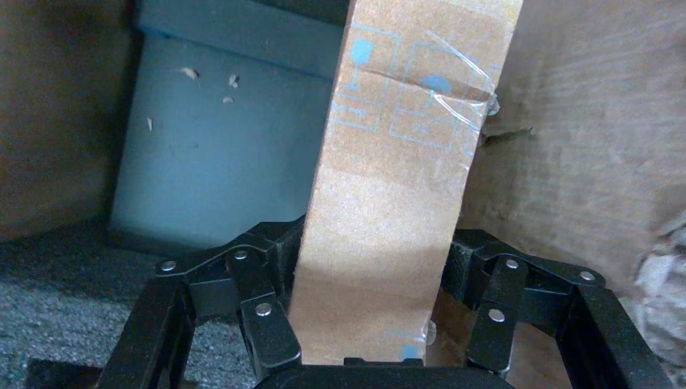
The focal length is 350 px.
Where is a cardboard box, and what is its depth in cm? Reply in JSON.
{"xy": [425, 48], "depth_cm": 11.4}
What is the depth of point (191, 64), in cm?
29.0
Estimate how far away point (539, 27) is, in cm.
15.4
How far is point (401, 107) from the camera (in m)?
0.117
